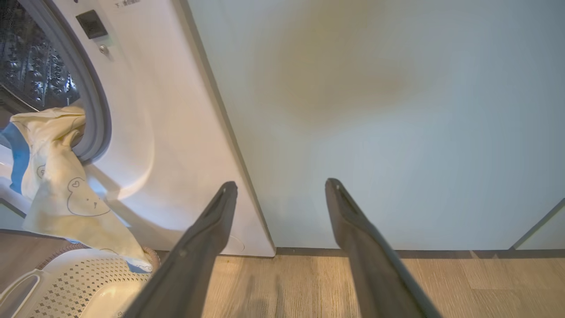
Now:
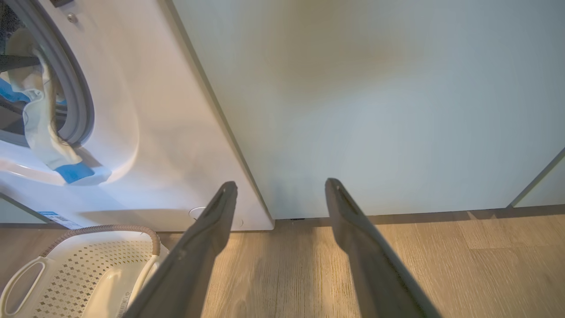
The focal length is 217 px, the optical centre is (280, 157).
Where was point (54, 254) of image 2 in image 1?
[50, 267]
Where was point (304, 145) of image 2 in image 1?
[313, 180]
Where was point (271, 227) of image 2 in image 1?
[272, 253]
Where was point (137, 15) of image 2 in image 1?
[168, 55]
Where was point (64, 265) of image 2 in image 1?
[59, 279]
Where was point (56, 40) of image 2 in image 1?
[85, 67]
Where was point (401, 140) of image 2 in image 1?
[408, 181]
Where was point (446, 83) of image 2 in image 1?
[453, 133]
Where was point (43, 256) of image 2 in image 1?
[39, 269]
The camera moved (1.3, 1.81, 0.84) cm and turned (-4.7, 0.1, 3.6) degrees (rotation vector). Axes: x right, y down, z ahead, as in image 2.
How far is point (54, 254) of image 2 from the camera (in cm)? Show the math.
Same point in image 1: (50, 267)
Lens distortion: too large to triangulate
Depth by eye ≈ 42.1 cm
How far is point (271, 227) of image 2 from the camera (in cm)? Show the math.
Same point in image 1: (272, 253)
Lens distortion: small
Corrected for the turn = (272, 253) rotated by (4.7, -0.1, -3.6) degrees = (277, 233)
Disparity in x = 277 - 271 = 6 px, too small to triangulate
Depth by eye ≈ 46.2 cm
